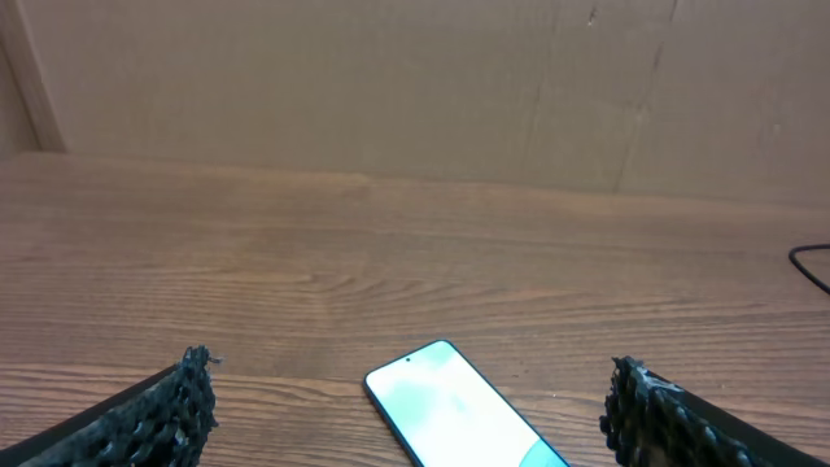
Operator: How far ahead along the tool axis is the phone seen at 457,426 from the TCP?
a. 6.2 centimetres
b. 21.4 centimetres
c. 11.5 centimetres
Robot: c.
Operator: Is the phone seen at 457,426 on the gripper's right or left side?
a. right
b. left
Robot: a.
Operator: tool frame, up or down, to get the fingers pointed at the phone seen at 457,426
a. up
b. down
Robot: b.
